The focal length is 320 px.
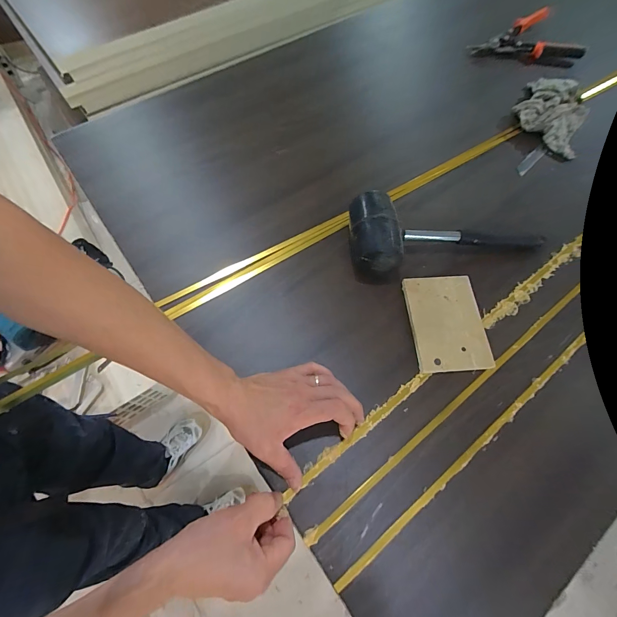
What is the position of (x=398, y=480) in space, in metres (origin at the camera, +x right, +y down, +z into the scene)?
(0.106, 0.201, 0.373)

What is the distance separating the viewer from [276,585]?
1.007m

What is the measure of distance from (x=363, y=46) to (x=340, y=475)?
34.59 inches

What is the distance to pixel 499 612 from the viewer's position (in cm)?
31.8

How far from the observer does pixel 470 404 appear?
41.0 centimetres

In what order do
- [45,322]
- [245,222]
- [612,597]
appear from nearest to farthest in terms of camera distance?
[45,322] → [245,222] → [612,597]

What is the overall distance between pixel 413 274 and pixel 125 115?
62.4 cm

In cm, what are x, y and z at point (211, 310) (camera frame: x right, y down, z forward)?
(-13.6, 0.3, 45.1)

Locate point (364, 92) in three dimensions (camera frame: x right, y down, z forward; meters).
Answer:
(0.112, -0.435, 0.643)

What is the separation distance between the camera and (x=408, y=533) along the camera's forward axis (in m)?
0.353

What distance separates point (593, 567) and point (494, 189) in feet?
4.487

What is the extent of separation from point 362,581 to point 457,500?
137 mm

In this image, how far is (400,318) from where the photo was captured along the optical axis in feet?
1.494

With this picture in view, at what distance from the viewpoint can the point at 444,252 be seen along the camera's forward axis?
50.2 cm

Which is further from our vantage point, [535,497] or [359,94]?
[359,94]

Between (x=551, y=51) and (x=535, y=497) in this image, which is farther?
(x=551, y=51)

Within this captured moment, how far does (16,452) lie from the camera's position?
1.575 feet

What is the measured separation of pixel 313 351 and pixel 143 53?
4.954 ft

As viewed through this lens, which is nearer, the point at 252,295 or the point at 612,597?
the point at 252,295

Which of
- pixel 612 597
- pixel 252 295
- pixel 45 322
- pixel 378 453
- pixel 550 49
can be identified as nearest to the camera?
pixel 45 322

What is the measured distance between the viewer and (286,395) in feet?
1.180

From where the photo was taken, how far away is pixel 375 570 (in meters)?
0.337

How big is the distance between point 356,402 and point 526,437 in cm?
22.1
